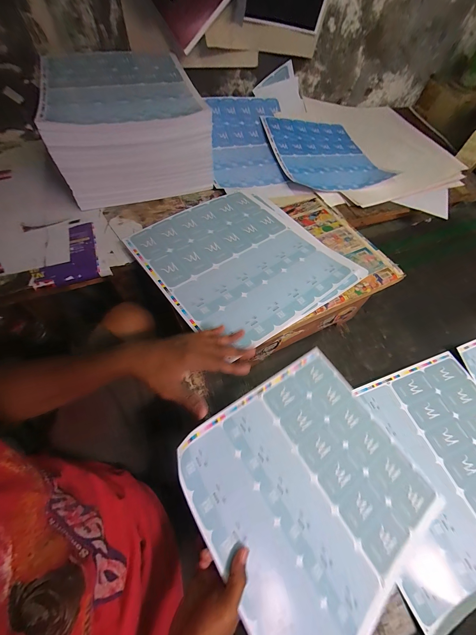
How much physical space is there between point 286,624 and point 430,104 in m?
1.75

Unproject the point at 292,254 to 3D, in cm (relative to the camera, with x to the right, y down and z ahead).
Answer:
(12.2, -14.3, 56.7)

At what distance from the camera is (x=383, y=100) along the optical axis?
1089 millimetres

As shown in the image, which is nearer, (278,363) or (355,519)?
(355,519)

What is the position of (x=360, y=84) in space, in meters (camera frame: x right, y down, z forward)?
(0.485, -0.924, 0.997)

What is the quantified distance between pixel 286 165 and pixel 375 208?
0.30 meters

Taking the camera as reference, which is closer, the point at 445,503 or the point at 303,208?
the point at 445,503

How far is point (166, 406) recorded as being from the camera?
0.54m

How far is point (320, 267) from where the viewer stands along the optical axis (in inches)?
21.39

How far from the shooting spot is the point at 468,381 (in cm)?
58.7

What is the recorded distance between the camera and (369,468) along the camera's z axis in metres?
0.47

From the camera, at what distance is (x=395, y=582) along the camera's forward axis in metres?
0.40

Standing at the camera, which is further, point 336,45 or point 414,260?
point 336,45

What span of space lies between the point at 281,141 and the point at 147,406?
89.4 cm

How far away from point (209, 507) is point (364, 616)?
270mm

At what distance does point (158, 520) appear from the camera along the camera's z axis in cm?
45.1

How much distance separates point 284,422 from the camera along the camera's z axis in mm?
479

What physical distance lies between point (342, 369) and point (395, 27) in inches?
47.34

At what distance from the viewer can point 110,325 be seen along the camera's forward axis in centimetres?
50.7

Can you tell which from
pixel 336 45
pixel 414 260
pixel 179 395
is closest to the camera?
pixel 179 395

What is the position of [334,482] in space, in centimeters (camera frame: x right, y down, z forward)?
(17.1, 29.4, 44.7)

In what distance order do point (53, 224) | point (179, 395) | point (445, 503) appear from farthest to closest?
point (53, 224) → point (445, 503) → point (179, 395)

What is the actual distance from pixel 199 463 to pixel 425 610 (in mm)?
421
